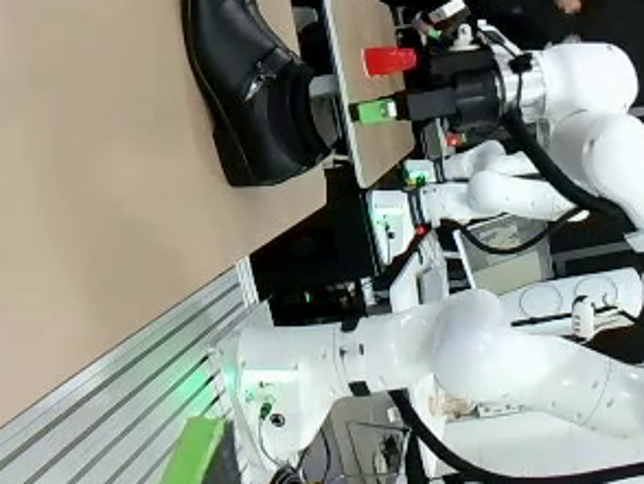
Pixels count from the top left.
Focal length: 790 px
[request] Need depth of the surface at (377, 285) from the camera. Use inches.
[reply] 87.9 inches
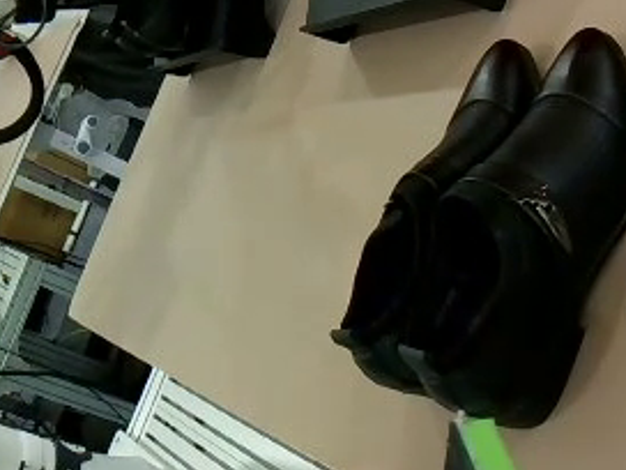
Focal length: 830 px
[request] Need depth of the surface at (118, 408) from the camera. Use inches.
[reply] 82.8 inches
